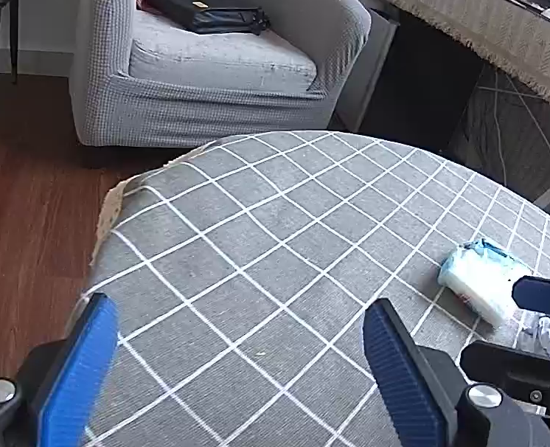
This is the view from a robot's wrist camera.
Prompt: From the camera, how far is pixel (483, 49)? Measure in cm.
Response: 110.2 centimeters

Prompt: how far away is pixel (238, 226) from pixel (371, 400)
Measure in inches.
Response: 5.2 inches

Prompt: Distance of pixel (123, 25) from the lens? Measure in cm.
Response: 82.6 centimeters

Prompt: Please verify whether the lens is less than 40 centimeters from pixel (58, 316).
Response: no

